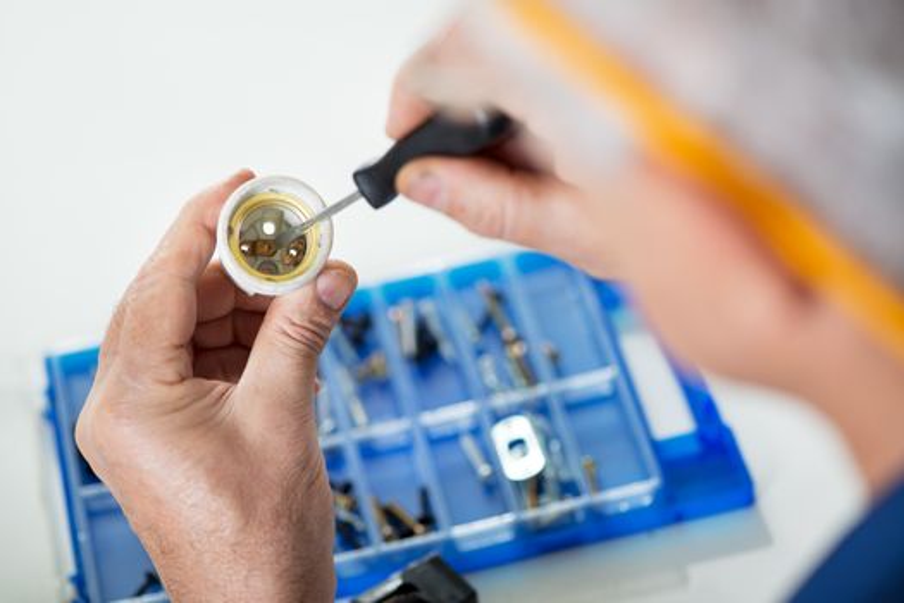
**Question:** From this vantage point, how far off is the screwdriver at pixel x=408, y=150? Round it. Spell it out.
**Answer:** Twenty-three inches.

